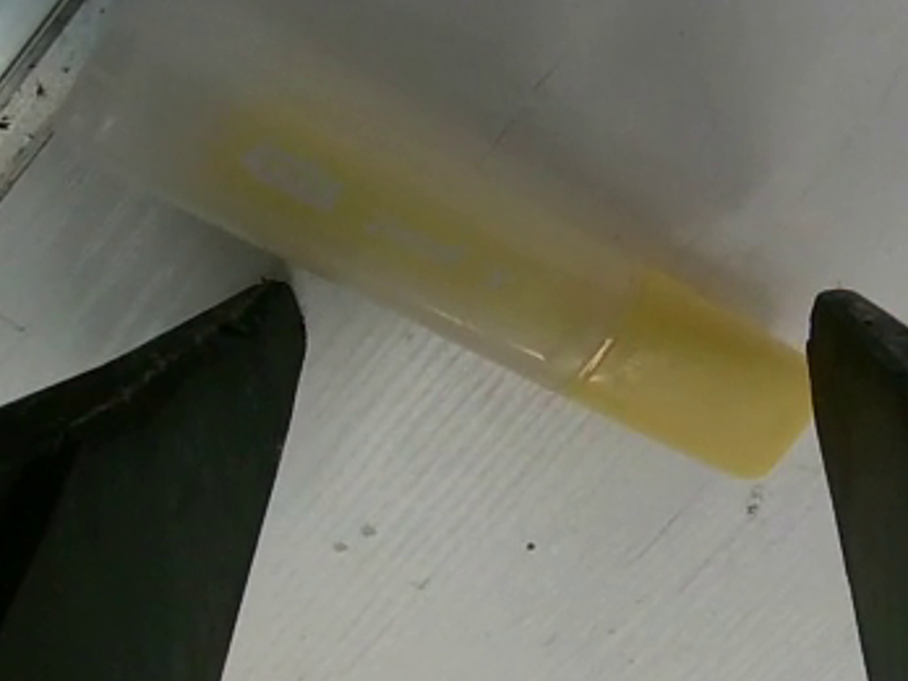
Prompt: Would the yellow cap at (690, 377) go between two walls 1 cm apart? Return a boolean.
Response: False

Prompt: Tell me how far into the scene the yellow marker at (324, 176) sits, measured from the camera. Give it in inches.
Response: 5.1 in.

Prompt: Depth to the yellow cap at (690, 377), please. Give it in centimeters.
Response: 15.2 cm.

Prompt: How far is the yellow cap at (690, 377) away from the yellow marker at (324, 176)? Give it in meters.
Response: 0.061 m.

